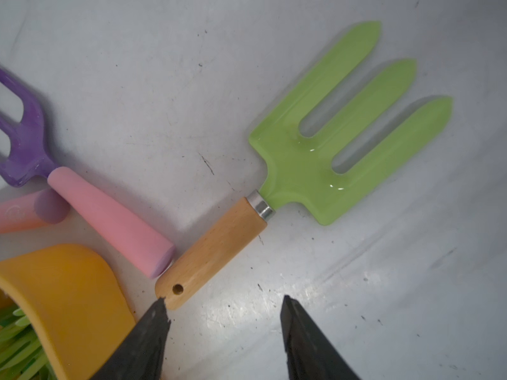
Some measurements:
- Which vertical rule-of-thirds line is the pink handle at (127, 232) farther from: right or left?
= right
- To drag the pink handle toward the centre of the photo, which way should it be pulled, left or right?
= right
